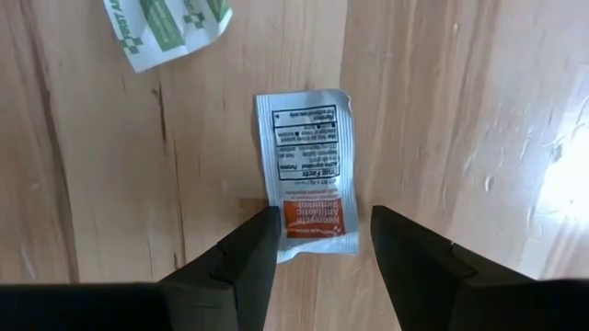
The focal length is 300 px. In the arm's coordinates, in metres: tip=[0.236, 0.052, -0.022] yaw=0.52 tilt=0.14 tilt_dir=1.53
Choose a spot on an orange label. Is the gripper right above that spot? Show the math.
Orange label: pixel (314, 218)
Where the gripper would land: (328, 216)
Error right in the picture ≈ -0.005 m
Error up in the picture ≈ 0.001 m
Picture right, in the arm's axes = (cos(yaw), sin(yaw)) = (cos(0.52), sin(0.52)) = (0.868, 0.497)
Picture up, in the arm's axes = (-sin(yaw), cos(yaw)) = (-0.497, 0.868)
Move = error right × picture right + error up × picture up = -0.005 × (0.868, 0.497) + 0.001 × (-0.497, 0.868) = (-0.005, -0.002) m
Target = tip + move = (0.236, 0.052) + (-0.005, -0.002) = (0.231, 0.050) m
Distance to move = √((-0.005)² + (-0.002)²) = 0.005 m
Lined up (within 0.02 m)? 0.005 < 0.02, so yes
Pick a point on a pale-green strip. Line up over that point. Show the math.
Pale-green strip: pixel (166, 22)
Where the gripper would land: (328, 216)
Error right in the picture ≈ -0.047 m
Error up in the picture ≈ 0.063 m
Picture right, in the arm's axes = (cos(yaw), sin(yaw)) = (cos(0.52), sin(0.52)) = (0.868, 0.497)
Picture up, in the arm's axes = (-sin(yaw), cos(yaw)) = (-0.497, 0.868)
Move = error right × picture right + error up × picture up = -0.047 × (0.868, 0.497) + 0.063 × (-0.497, 0.868) = (-0.072, 0.031) m
Target = tip + move = (0.236, 0.052) + (-0.072, 0.031) = (0.164, 0.083) m
Distance to move = √((-0.072)² + 0.031²) = 0.078 m
Already lined up (within 0.02 m)? 0.078 ≥ 0.02, so no
